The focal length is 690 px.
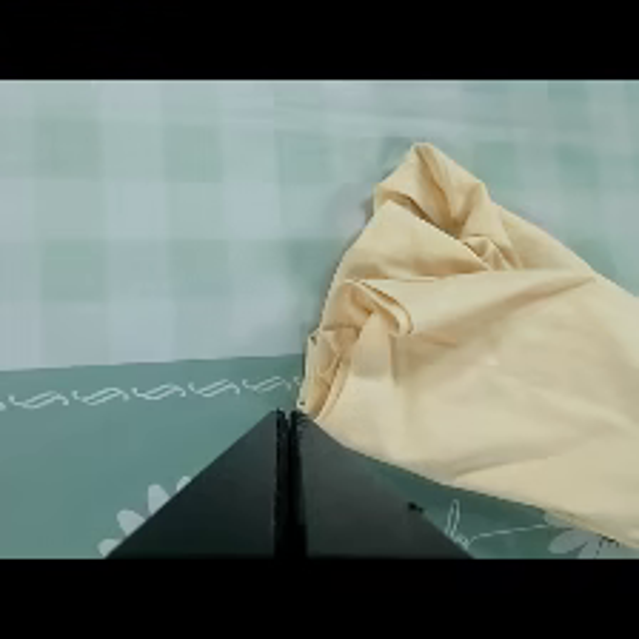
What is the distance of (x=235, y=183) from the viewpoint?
1.505 ft

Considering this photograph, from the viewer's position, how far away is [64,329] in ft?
1.338

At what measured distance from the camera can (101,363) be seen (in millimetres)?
411

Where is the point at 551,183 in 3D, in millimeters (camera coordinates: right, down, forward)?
(201, -116, 541)

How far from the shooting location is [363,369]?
44.2 cm

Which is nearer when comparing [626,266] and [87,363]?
[87,363]

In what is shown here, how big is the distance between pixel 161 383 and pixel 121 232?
0.098m

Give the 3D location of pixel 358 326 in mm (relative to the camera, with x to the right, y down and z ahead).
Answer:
(40, -3, 453)

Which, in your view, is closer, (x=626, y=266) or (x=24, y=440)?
(x=24, y=440)

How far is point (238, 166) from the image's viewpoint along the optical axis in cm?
46.2

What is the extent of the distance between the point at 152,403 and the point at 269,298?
0.102 metres

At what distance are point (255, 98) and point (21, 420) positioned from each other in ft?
0.861

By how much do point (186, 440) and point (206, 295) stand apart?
9.3 centimetres

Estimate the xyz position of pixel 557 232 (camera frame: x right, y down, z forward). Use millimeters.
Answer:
(203, -77, 535)

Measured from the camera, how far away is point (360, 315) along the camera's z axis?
452 mm

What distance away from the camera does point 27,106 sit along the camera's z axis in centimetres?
42.6

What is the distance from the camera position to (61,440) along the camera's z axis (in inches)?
15.60

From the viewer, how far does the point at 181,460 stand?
0.416 m

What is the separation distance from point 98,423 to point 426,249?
0.243 m

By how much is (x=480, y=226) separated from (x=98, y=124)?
27.1cm
